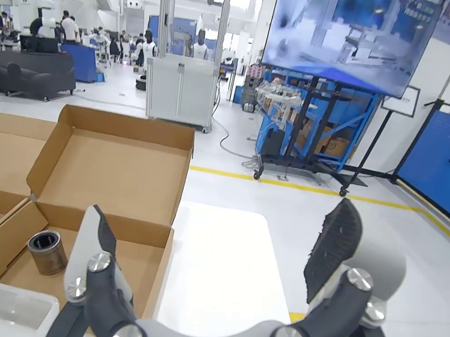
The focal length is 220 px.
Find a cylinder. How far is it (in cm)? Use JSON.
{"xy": [46, 248], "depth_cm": 37.8}
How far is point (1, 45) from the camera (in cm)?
292.7
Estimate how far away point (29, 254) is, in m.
0.431
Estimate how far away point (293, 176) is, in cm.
235.9
